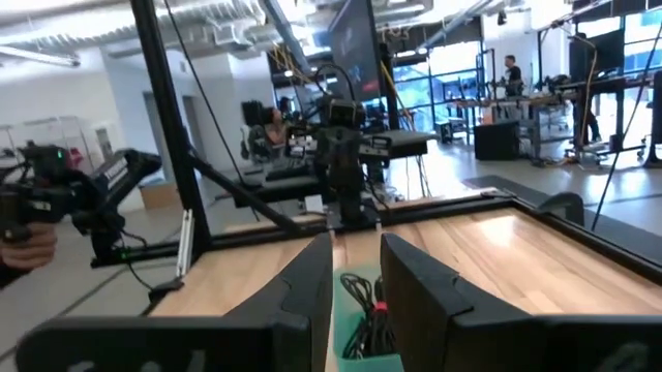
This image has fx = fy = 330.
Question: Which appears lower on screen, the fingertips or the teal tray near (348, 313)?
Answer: the teal tray near (348, 313)

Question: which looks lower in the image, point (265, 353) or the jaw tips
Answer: point (265, 353)

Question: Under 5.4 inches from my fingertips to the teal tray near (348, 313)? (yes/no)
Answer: no

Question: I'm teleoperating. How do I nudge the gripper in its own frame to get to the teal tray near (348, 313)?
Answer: right by 0.4 inches, down by 8.5 inches, forward by 8.4 inches

